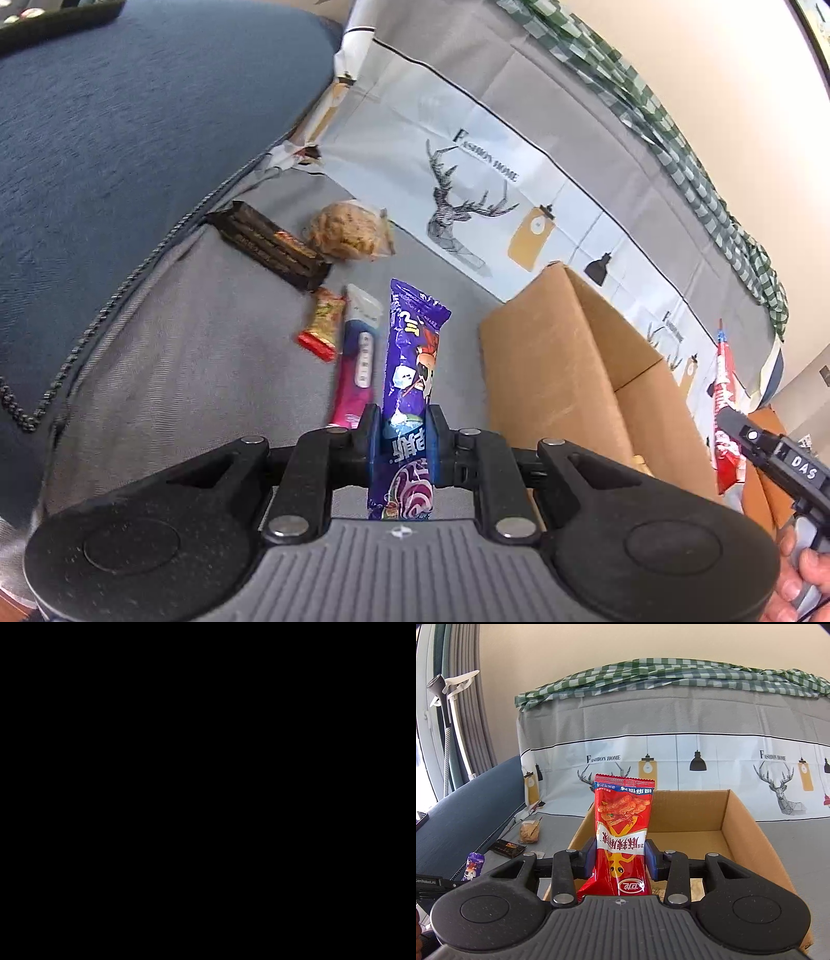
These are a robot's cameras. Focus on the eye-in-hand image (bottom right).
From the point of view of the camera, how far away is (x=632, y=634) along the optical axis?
23.82 inches

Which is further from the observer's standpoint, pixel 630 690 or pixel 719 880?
pixel 630 690

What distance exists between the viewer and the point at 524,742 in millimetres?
636

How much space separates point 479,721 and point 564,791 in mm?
714

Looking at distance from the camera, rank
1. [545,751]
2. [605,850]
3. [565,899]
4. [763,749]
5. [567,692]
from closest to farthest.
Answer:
1. [565,899]
2. [605,850]
3. [763,749]
4. [567,692]
5. [545,751]

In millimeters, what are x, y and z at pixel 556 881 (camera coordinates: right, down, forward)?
(-26, 32, 67)

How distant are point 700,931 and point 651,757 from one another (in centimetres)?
61.1

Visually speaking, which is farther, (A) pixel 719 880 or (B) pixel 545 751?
(B) pixel 545 751

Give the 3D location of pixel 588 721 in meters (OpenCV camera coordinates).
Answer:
(-0.119, -0.270, 0.640)

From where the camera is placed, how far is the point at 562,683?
1.899 feet

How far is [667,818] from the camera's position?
40.9 cm

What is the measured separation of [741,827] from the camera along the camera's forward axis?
0.963 feet

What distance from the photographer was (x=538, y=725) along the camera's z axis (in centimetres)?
66.0

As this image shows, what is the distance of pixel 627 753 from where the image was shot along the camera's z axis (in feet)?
2.08

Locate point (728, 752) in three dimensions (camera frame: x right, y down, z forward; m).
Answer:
(0.350, -0.149, 0.557)

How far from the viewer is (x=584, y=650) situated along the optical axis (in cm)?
66.2

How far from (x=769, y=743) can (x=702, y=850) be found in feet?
1.60

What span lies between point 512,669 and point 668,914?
3.722 ft

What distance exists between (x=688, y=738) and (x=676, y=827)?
32.6 cm

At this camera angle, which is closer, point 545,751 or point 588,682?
point 588,682

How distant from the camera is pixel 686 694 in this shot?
1.831 ft

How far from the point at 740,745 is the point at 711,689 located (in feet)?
0.71

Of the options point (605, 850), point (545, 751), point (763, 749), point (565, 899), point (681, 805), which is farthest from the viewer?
point (545, 751)
